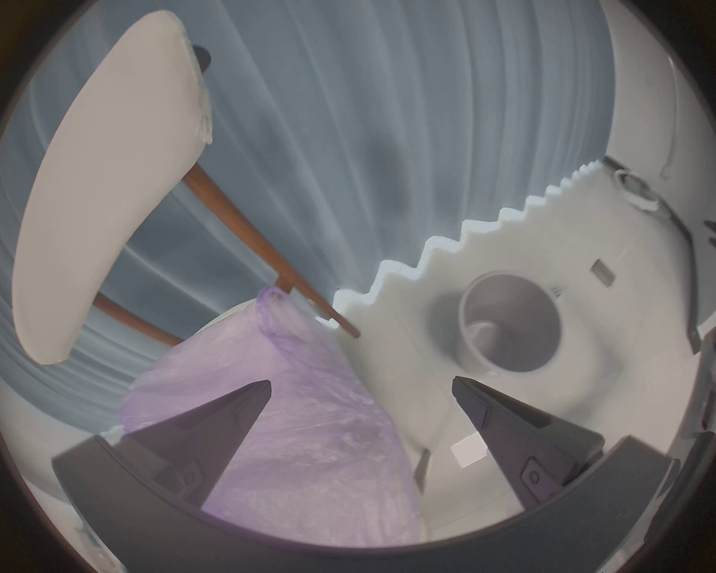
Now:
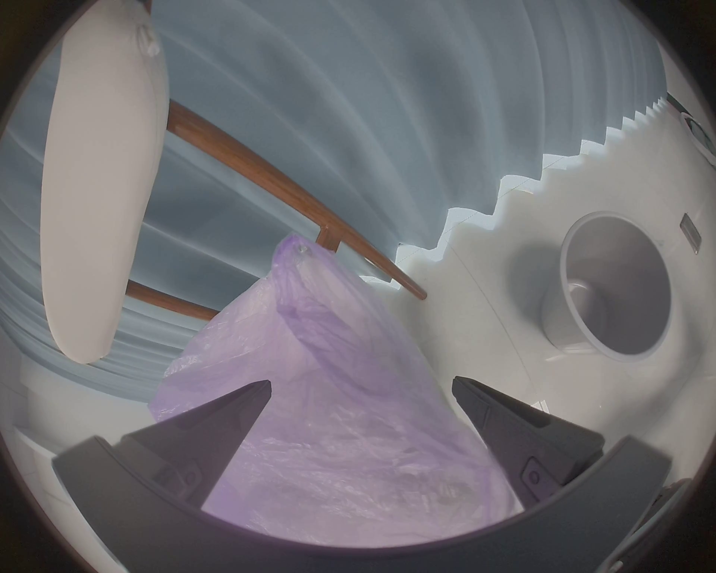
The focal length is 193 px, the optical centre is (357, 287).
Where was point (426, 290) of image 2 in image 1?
[360, 330]
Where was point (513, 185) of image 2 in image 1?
[438, 245]
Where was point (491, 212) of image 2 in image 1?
[416, 265]
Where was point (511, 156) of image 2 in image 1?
[436, 222]
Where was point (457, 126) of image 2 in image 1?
[394, 200]
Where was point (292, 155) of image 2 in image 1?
[259, 207]
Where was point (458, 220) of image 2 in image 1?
[389, 271]
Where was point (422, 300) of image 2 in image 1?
[356, 338]
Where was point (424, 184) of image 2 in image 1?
[363, 242]
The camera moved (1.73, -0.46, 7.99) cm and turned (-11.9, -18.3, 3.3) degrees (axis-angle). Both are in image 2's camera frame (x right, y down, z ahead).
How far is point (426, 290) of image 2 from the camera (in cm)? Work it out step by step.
In image 1: (360, 330)
Lens distortion: small
Without the rotation = (360, 330) rotated by (11.9, 18.3, -3.3) degrees = (425, 288)
Disparity in y = 288 - 290 = -2 px, too small to triangulate
Depth ≈ 54.4 cm
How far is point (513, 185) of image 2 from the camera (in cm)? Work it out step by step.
In image 1: (438, 245)
Lens distortion: too large to triangulate
Depth ≈ 47.4 cm
